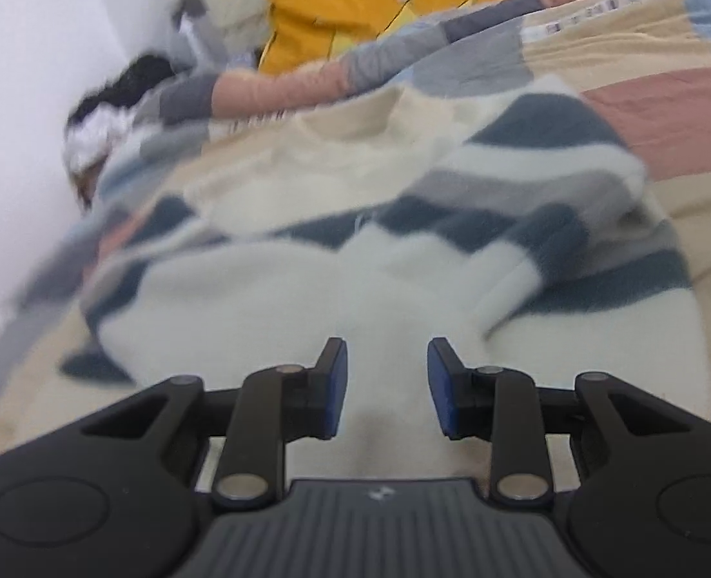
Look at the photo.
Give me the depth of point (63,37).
Roughly 1219 mm from the viewpoint.
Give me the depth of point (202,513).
Roughly 57 mm from the viewpoint.
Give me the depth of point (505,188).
Roughly 287 mm from the viewpoint.
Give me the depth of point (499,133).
Roughly 341 mm from the viewpoint.
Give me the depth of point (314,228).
Roughly 403 mm from the viewpoint.
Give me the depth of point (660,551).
Roughly 42 mm from the viewpoint.
